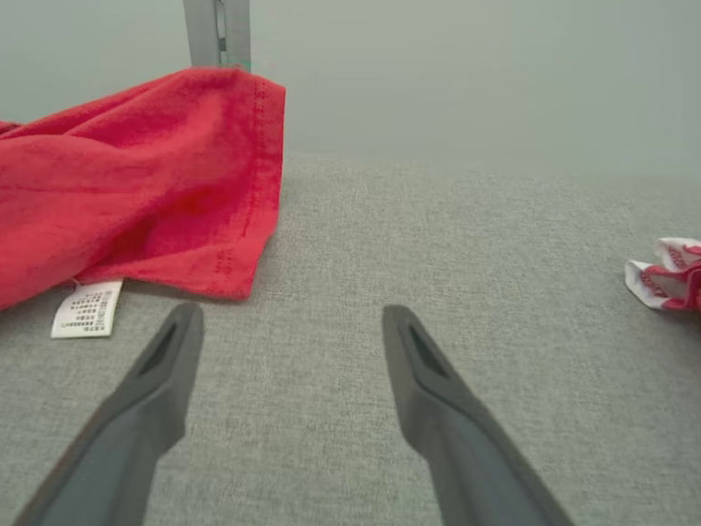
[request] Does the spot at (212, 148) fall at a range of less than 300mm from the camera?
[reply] yes
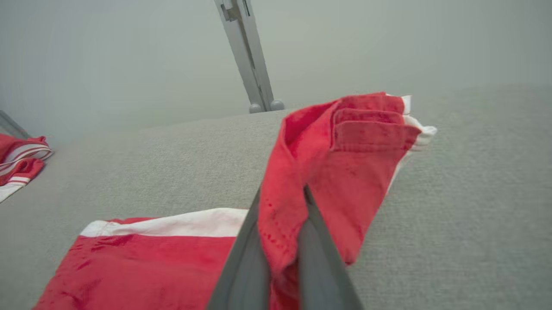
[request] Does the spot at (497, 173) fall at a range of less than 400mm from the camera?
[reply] yes
